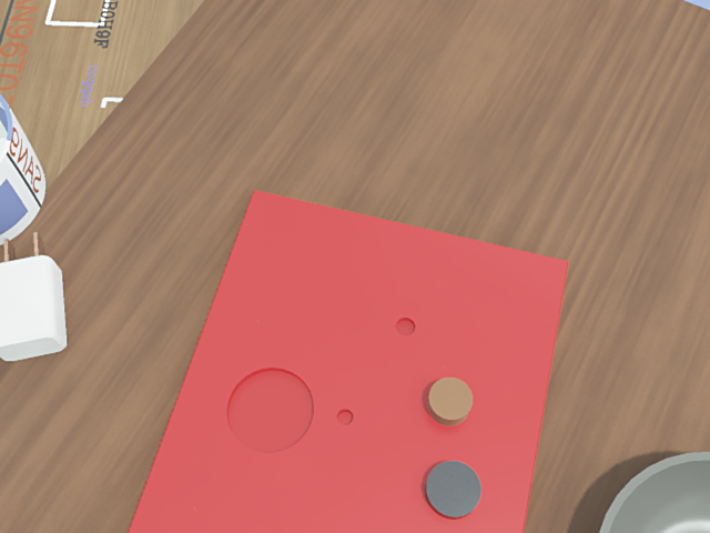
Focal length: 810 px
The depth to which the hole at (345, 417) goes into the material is 4 mm.
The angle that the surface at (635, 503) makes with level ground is 57°.
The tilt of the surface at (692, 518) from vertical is 69°.
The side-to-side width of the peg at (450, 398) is 17 mm.
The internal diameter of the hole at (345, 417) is 7 mm.
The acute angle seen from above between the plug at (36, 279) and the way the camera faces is 12°.
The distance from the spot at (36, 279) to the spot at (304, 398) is 121 mm.
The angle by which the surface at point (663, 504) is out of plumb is 48°.
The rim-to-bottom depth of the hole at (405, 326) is 3 mm.
